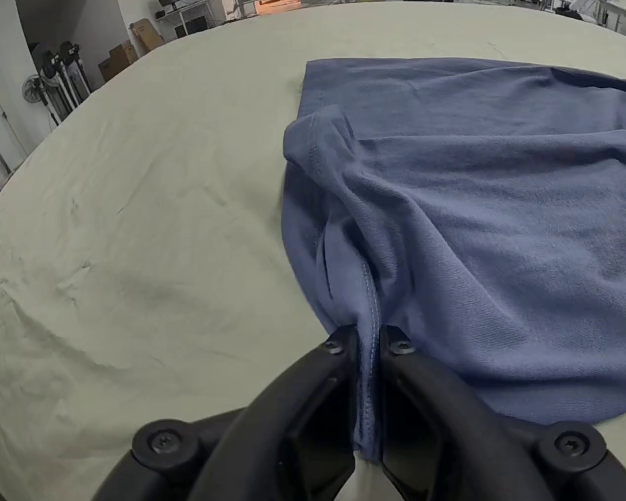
The additional distance from the camera to point [128, 200], beyond point [209, 215], is 1.3 inches.
Taking depth into account, point [248, 139] and point [209, 215] are 3.0 inches apart.
In camera coordinates, point [248, 139] has a depth of 7.8 inches.
Point [537, 79] lies at roughly 6.4 inches from the camera.
Ranking point [191, 192] and point [189, 114] by depth, the farther comes out as point [189, 114].
